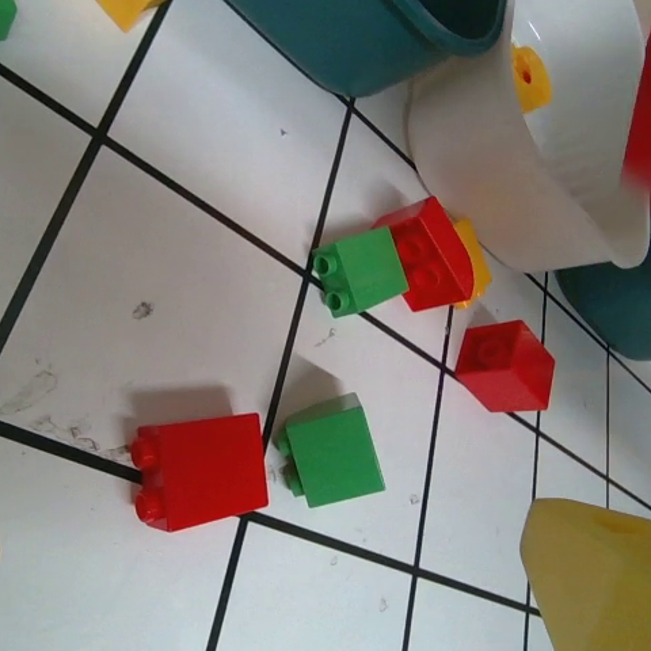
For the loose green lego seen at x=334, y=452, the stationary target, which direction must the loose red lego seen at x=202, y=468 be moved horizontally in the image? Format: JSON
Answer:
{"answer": "right"}
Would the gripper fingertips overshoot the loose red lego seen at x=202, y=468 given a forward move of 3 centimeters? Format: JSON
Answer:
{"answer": false}
